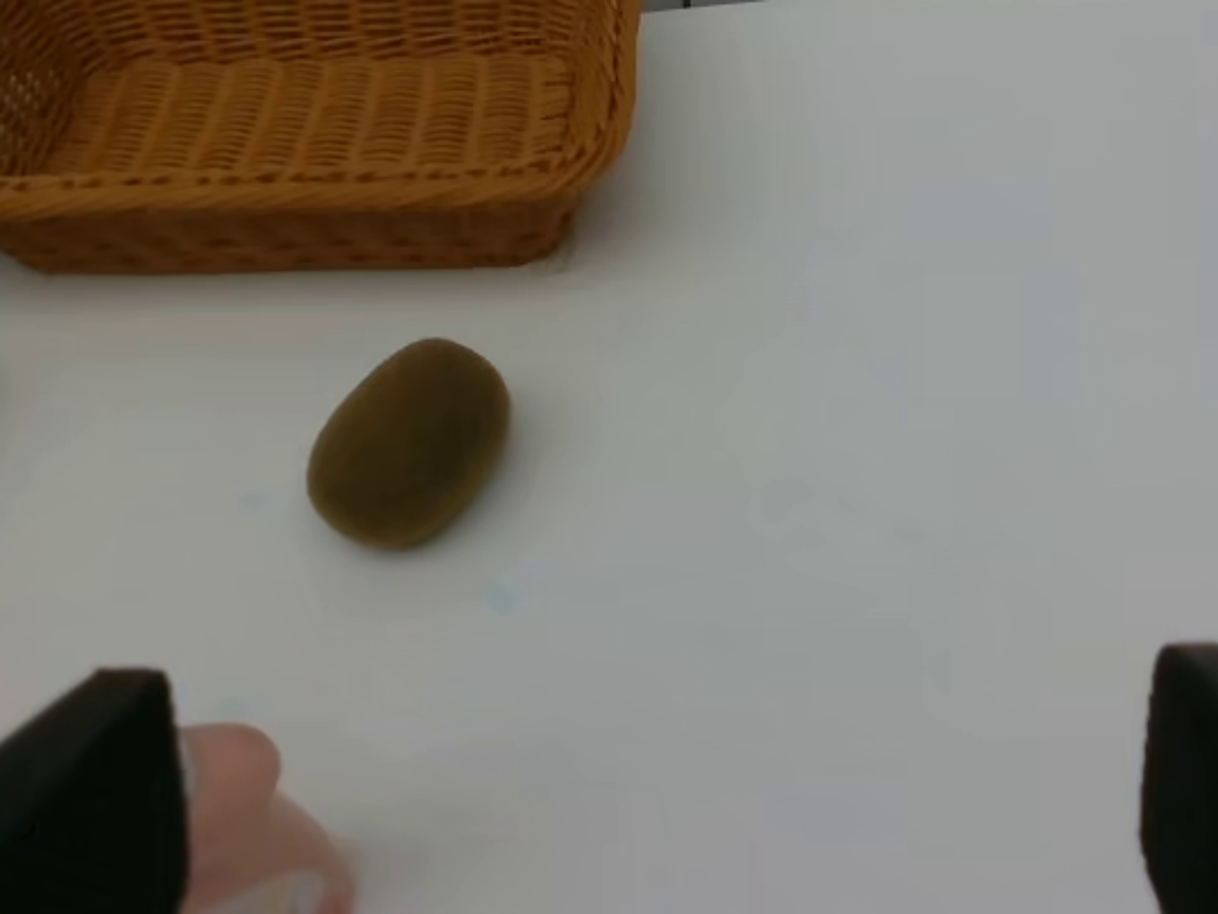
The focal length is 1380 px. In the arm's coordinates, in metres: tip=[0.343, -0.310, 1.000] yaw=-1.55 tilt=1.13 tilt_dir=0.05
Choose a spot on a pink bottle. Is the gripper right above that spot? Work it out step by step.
Pink bottle: pixel (259, 833)
Going straight down, the gripper lands: below the image
Error right in the image ~ -0.098 m
Error up in the image ~ 0.090 m
Image right, in the arm's axes = (cos(yaw), sin(yaw)) = (cos(-1.55), sin(-1.55)) = (0.021, -1.000)
Image up, in the arm's axes = (-sin(yaw), cos(yaw)) = (1.000, 0.021)
Move = error right * image right + error up * image up = -0.098 * (0.021, -1.000) + 0.090 * (1.000, 0.021) = (0.088, 0.100) m
Target = tip + move = (0.343, -0.310) + (0.088, 0.100) = (0.431, -0.210) m
Length of the move = sqrt(0.088**2 + 0.100**2) = 0.133 m
Lined up (within 0.02 m)? 0.133 >= 0.02, so no
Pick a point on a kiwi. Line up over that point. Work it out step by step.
Kiwi: pixel (410, 446)
Going straight down, the gripper lands: below the image
Error right in the image ~ -0.075 m
Error up in the image ~ 0.230 m
Image right, in the arm's axes = (cos(yaw), sin(yaw)) = (cos(-1.55), sin(-1.55)) = (0.021, -1.000)
Image up, in the arm's axes = (-sin(yaw), cos(yaw)) = (1.000, 0.021)
Move = error right * image right + error up * image up = -0.075 * (0.021, -1.000) + 0.230 * (1.000, 0.021) = (0.228, 0.080) m
Target = tip + move = (0.343, -0.310) + (0.228, 0.080) = (0.571, -0.230) m
Length of the move = sqrt(0.228**2 + 0.080**2) = 0.242 m
Lined up before moving (within 0.02 m)? 0.242 >= 0.02, so no
